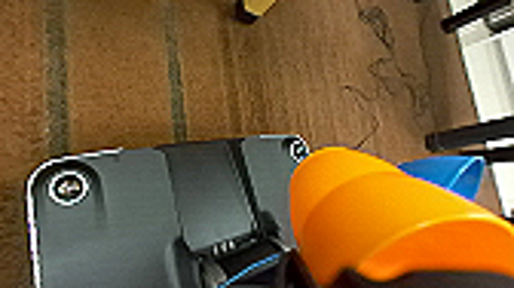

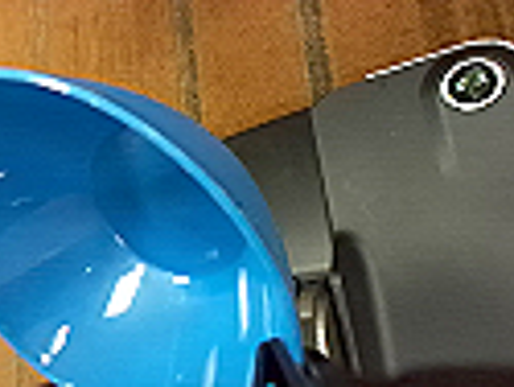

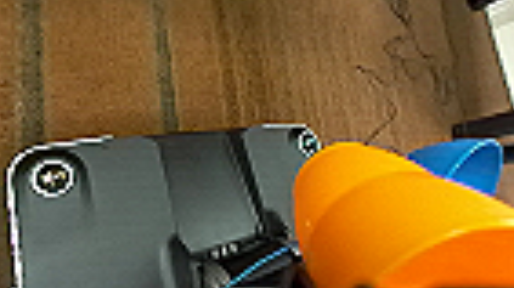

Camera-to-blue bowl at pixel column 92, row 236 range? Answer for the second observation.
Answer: 19.8 cm
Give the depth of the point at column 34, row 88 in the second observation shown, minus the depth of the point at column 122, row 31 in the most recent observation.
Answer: -75.8 cm
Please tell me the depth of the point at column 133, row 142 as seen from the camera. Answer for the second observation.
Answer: 17.1 cm
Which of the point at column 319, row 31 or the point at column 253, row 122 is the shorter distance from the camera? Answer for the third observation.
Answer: the point at column 253, row 122
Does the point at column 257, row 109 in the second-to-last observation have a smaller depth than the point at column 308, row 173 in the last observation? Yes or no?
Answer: no
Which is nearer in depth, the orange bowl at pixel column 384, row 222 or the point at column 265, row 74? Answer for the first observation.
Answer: the orange bowl at pixel column 384, row 222
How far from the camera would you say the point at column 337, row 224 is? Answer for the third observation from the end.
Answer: 12.8 cm
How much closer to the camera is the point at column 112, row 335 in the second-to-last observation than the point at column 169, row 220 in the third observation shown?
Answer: 38.5 cm
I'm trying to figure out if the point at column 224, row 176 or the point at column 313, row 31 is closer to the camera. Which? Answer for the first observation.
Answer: the point at column 224, row 176
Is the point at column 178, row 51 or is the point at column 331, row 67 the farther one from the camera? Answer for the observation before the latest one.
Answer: the point at column 178, row 51
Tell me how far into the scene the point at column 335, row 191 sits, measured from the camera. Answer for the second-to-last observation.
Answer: 47.6 cm
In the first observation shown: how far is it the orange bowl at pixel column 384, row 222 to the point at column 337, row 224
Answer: 2.1 cm
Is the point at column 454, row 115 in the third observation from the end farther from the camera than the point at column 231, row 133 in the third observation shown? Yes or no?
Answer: yes
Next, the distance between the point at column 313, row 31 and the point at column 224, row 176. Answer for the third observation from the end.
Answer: 107.8 cm
